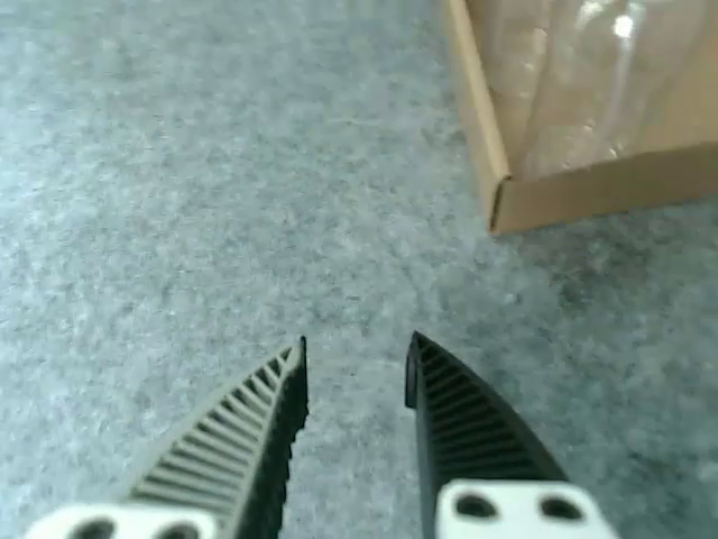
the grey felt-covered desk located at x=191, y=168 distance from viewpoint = 0.228 m.
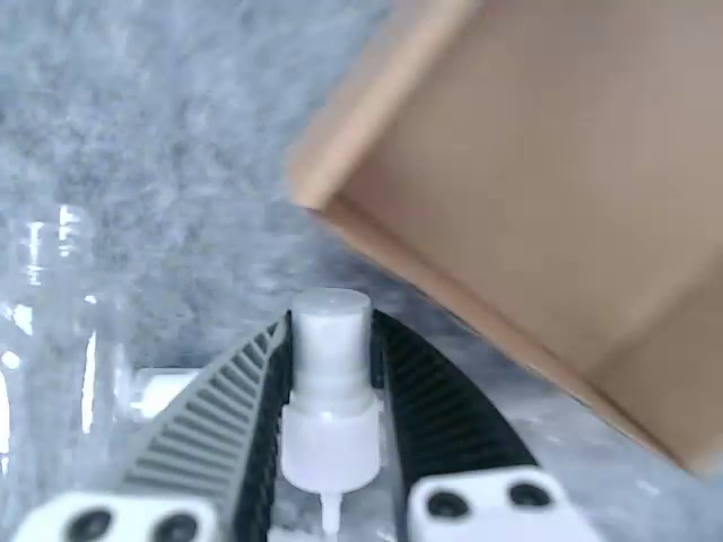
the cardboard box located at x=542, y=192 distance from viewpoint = 0.150 m.
